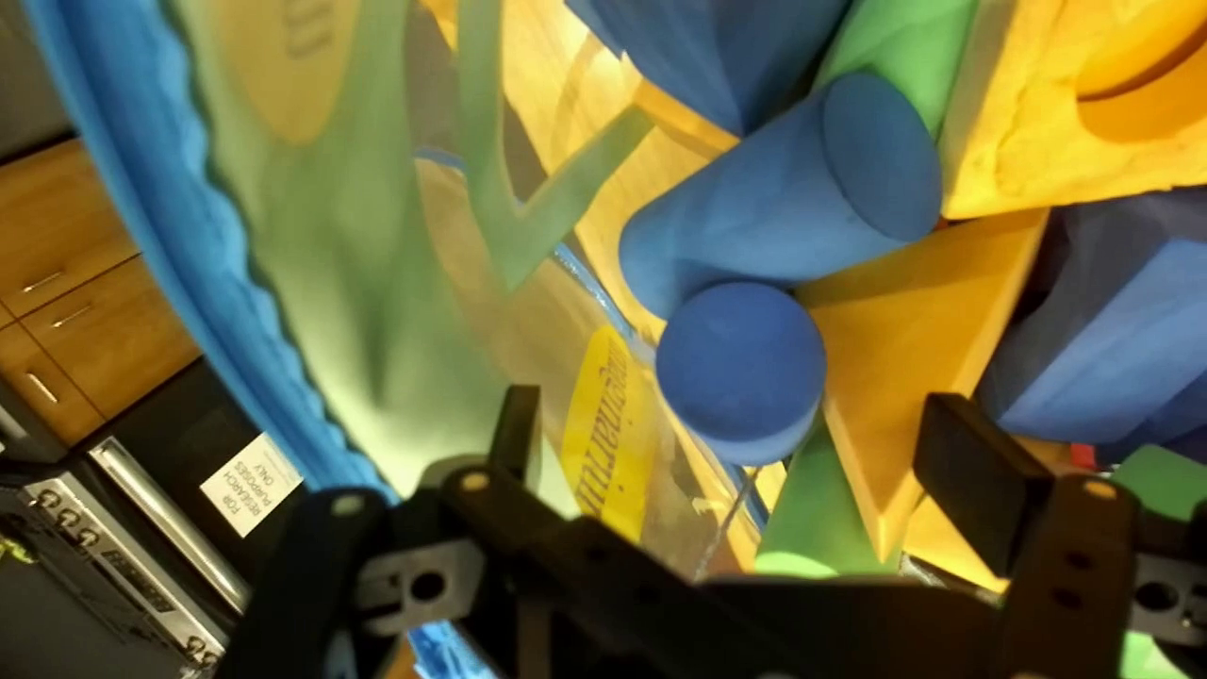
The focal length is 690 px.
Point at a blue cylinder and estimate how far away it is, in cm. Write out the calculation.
Location: (739, 364)
Opposite edges: (682, 304), (807, 429)
Span in pixels = sqrt((807 - 682)**2 + (429 - 304)**2) = 177 px
True span ~ 4.4 cm
Depth = focal length * true span / span in pixels = 690 * 4.4 / 177 = 17.2 cm
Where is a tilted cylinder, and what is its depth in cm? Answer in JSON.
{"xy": [772, 199], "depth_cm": 15.4}
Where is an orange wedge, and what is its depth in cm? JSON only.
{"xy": [915, 339], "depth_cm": 18.5}
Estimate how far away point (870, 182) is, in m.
0.146
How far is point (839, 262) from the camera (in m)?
0.160
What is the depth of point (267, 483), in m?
2.251
